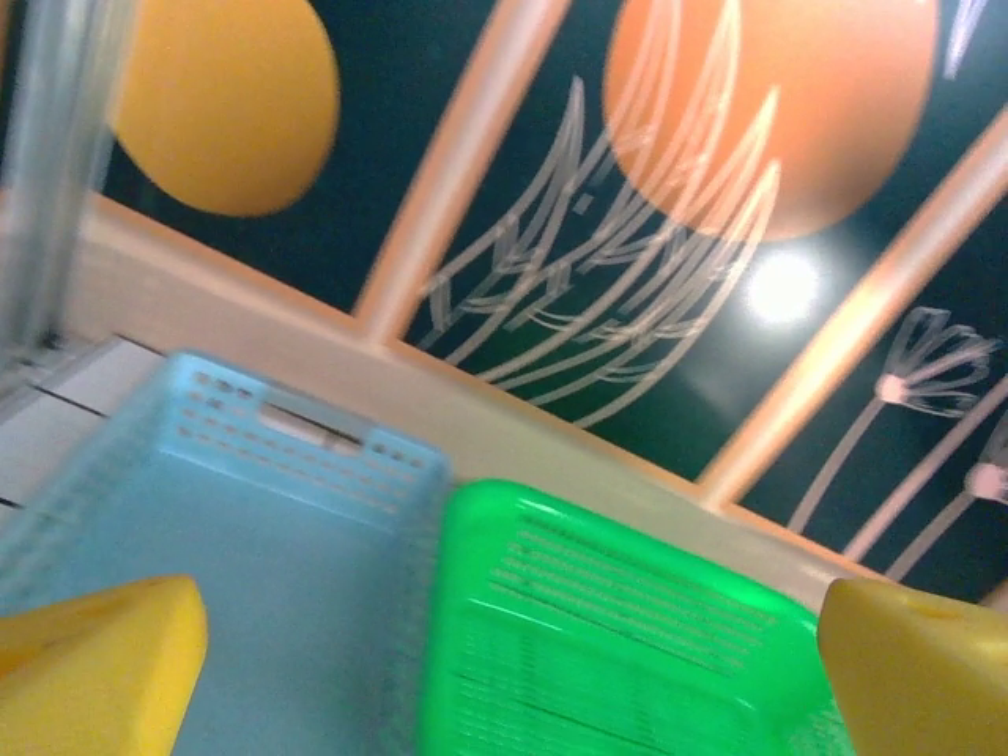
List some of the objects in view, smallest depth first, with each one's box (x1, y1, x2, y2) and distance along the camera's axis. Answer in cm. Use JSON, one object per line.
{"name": "blue plastic basket", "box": [0, 354, 450, 756], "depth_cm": 45.1}
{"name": "green plastic basket", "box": [421, 482, 854, 756], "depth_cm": 49.3}

